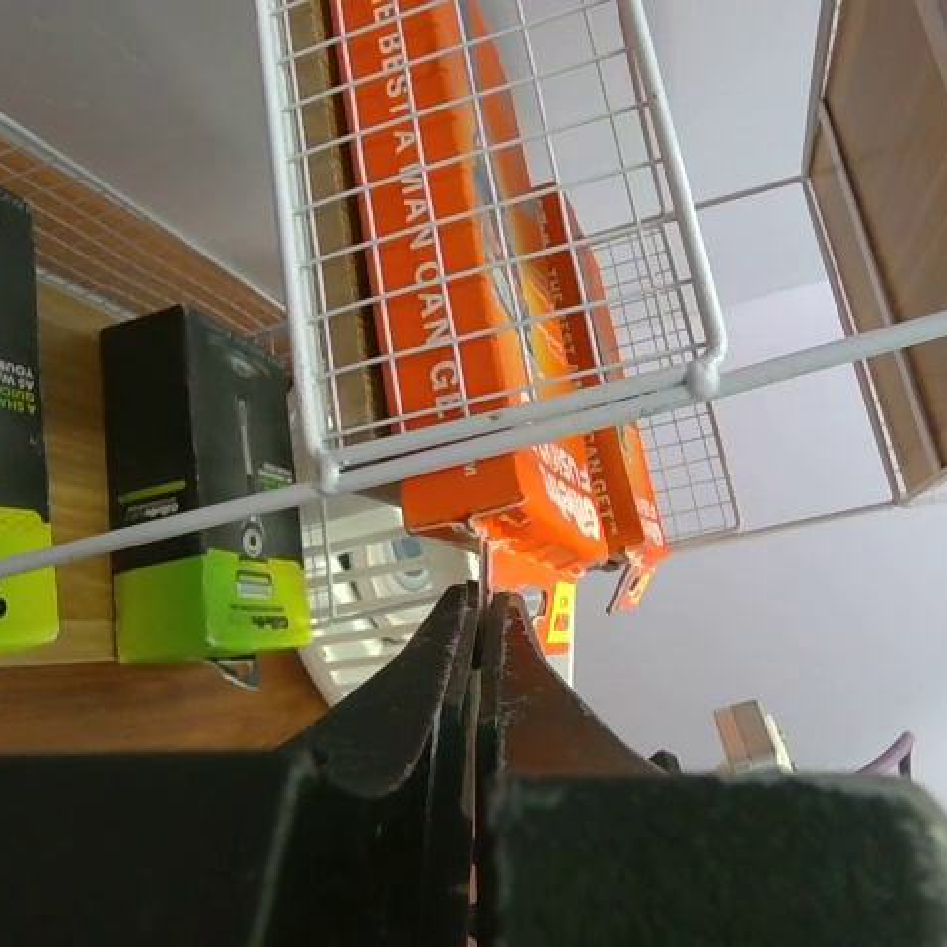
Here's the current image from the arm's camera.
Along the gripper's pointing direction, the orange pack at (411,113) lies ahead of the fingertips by 8 cm.
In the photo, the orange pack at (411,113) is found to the left of the gripper.
